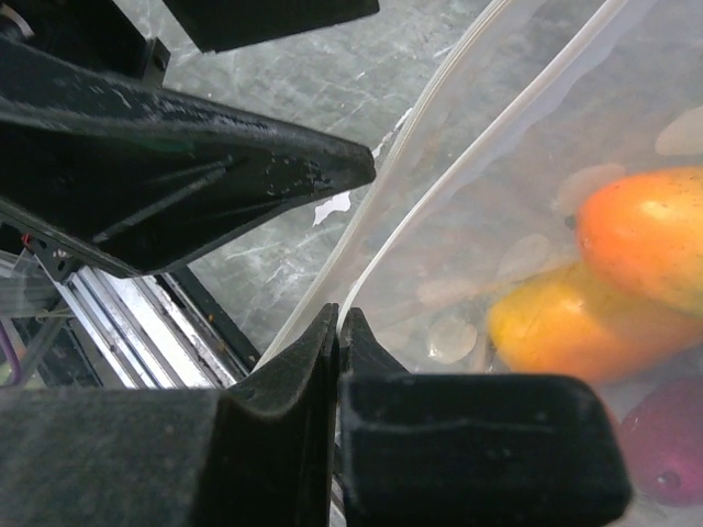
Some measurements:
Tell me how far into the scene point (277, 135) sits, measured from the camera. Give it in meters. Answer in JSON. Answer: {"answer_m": 0.106}
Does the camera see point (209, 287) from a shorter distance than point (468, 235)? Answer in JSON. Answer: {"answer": false}
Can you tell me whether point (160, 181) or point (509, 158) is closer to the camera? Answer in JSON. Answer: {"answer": "point (160, 181)"}
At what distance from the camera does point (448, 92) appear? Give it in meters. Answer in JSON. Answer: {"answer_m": 0.294}
